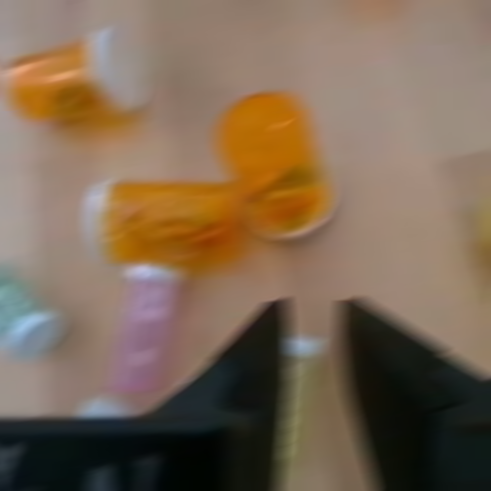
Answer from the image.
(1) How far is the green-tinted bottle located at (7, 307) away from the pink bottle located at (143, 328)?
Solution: 7.4 cm
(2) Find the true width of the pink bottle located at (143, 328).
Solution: 2.6 cm
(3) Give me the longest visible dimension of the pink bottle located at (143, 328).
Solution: 6.3 cm
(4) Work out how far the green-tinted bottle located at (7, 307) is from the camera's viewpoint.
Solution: 22.8 cm
